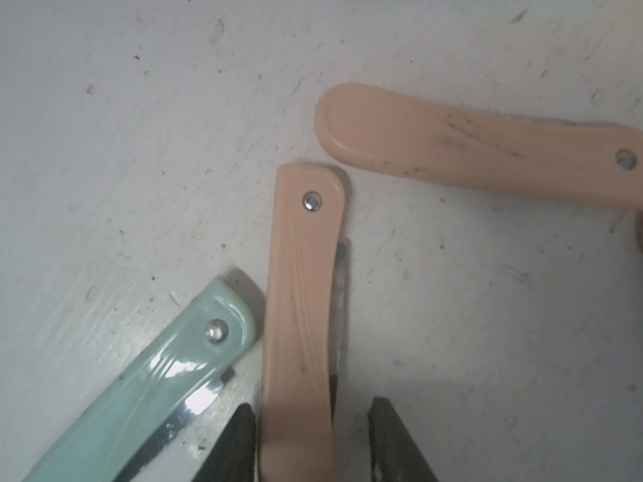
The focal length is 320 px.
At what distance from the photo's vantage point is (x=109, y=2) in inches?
4.25

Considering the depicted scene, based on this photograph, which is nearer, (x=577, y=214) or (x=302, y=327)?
(x=302, y=327)

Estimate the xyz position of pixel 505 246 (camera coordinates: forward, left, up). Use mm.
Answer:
(107, -55, -1)

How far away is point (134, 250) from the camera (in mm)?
100

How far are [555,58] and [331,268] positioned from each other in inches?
3.84

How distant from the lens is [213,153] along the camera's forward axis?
0.343 ft

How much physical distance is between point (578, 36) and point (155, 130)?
14.3 cm

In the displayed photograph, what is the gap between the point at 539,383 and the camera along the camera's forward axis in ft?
0.337

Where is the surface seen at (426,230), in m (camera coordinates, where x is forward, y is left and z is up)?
(0.105, -0.032, 0.003)

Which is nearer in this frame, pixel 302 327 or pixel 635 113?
pixel 302 327

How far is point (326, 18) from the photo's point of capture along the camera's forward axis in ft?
0.364

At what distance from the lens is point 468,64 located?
0.366 ft

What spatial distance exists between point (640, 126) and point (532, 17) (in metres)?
0.046

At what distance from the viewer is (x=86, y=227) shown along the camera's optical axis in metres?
0.099

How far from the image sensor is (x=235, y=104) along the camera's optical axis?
10.7 centimetres

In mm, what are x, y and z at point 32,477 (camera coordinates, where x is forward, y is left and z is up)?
(86, 87, -66)

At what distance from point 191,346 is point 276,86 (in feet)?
0.276

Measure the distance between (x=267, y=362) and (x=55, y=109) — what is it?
112 mm

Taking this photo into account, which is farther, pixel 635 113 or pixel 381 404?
pixel 635 113

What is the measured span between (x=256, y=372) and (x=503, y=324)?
0.075m

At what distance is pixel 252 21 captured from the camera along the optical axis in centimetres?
11.0
